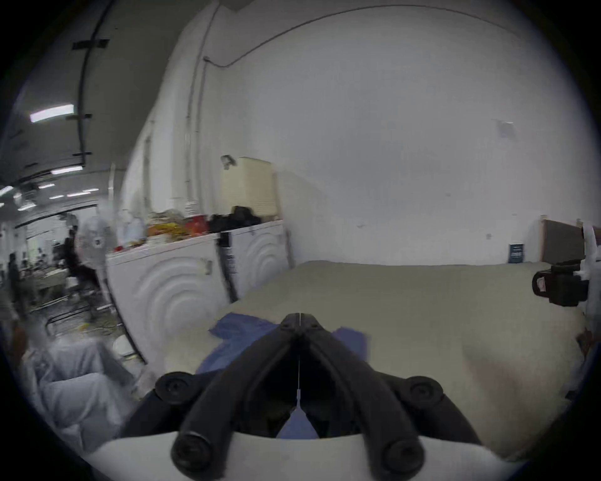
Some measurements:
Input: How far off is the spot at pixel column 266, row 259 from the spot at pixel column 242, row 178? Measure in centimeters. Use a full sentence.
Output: A straight line from the spot at pixel column 242, row 178 to the spot at pixel column 266, row 259 would be 58.6 cm long.
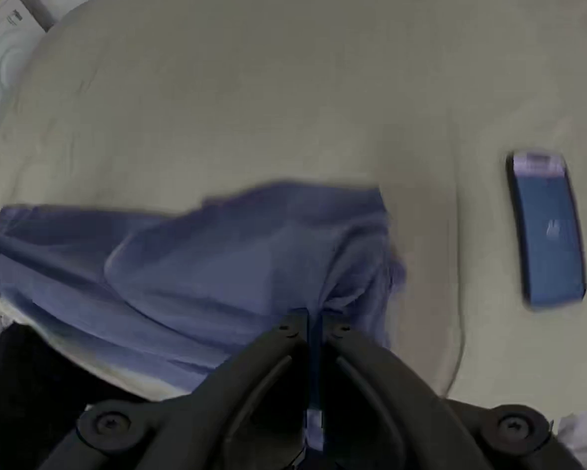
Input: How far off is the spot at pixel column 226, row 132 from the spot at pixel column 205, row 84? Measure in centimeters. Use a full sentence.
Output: A straight line from the spot at pixel column 205, row 84 to the spot at pixel column 226, row 132 would be 9.8 cm long.
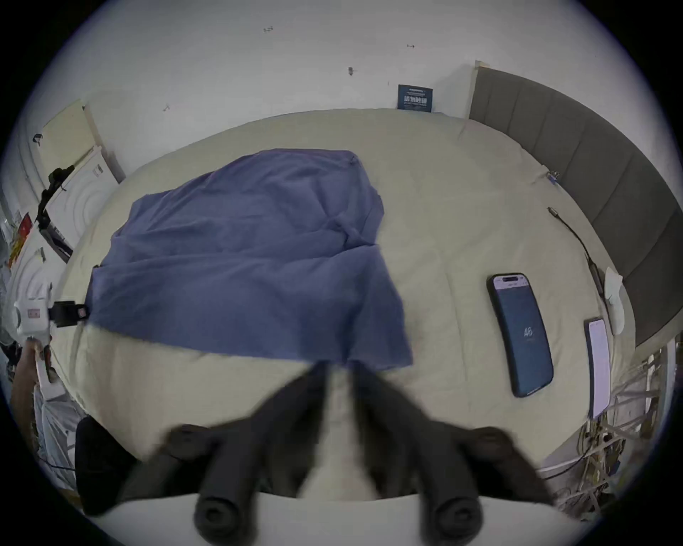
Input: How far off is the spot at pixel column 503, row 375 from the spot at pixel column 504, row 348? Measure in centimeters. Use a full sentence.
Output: A straight line from the spot at pixel column 504, row 348 to the spot at pixel column 503, row 375 would be 3.1 cm long.
